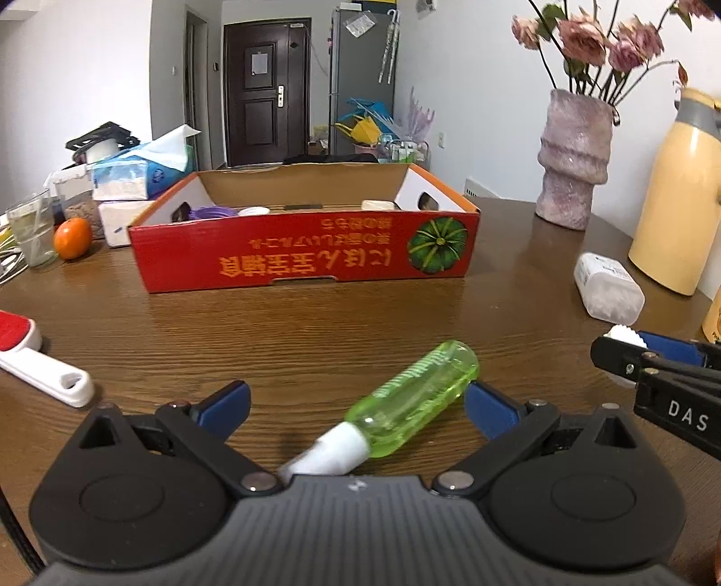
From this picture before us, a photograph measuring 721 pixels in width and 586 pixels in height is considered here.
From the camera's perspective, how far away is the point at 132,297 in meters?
0.287

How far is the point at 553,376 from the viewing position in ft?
0.725

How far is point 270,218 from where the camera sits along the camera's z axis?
0.271m

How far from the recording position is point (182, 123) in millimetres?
2695

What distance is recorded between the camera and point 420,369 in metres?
0.186

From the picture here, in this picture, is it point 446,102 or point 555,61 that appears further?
point 446,102

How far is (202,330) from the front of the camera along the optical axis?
253 mm

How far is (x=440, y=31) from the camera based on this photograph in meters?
1.485

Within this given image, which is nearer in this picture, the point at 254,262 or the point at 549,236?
the point at 254,262

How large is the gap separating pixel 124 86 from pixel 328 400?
9.724 feet

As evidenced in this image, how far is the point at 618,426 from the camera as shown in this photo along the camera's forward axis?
0.073 metres

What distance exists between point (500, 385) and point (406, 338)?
0.264 feet

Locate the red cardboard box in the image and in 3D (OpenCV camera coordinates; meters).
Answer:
[302,257], at (-0.050, -0.038, 0.298)

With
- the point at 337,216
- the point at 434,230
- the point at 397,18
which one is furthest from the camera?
the point at 397,18

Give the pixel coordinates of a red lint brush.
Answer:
(32,356)

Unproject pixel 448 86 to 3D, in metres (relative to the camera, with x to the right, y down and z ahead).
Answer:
(0.493, -1.180, 1.541)

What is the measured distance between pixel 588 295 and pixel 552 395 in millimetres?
142

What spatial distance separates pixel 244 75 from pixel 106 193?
455.1cm

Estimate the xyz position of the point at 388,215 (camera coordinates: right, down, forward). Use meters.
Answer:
(0.025, -0.074, 0.286)

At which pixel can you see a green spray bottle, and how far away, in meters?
[406,406], 0.168 meters
